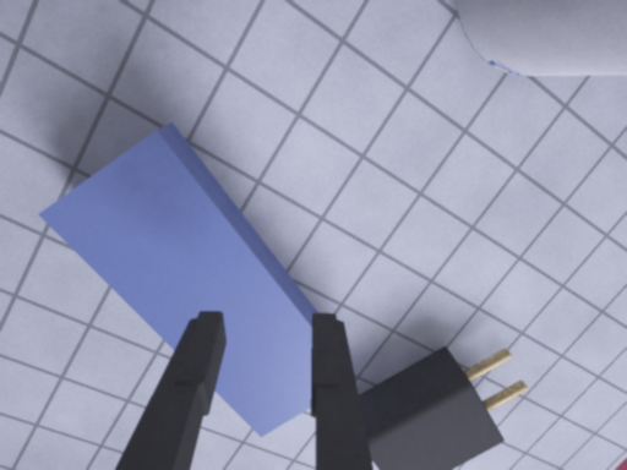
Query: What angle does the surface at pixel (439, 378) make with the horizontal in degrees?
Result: 89
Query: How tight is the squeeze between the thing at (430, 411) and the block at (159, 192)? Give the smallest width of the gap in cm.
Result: 2.3
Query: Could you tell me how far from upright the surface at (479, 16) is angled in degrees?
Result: 0
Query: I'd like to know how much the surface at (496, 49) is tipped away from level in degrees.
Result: 90
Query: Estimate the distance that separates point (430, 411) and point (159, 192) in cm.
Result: 11.8
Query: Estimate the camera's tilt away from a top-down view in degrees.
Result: 22
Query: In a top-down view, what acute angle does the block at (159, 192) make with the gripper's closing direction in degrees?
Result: 56
